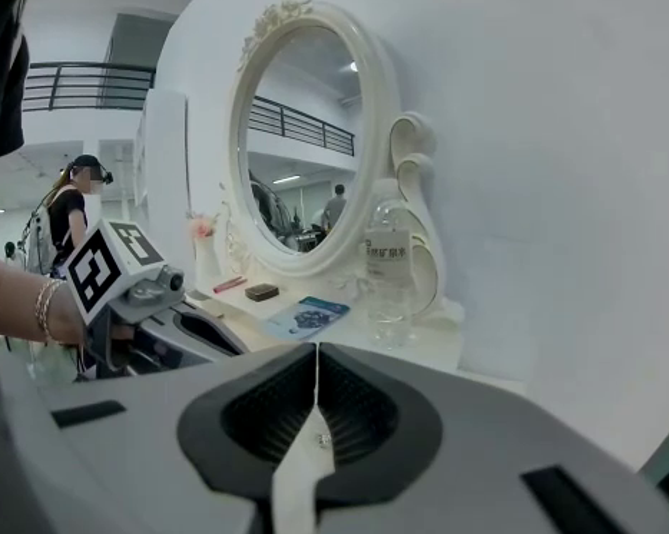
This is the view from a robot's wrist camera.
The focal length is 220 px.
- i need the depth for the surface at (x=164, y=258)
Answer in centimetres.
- 19.2 centimetres
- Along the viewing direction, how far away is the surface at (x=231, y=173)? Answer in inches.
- 22.5 inches
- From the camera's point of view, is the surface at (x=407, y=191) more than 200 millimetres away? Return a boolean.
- True
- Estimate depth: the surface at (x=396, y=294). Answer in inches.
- 11.0 inches
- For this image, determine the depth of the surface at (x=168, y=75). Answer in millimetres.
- 1302 millimetres
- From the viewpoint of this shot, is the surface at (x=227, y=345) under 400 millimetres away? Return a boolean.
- True
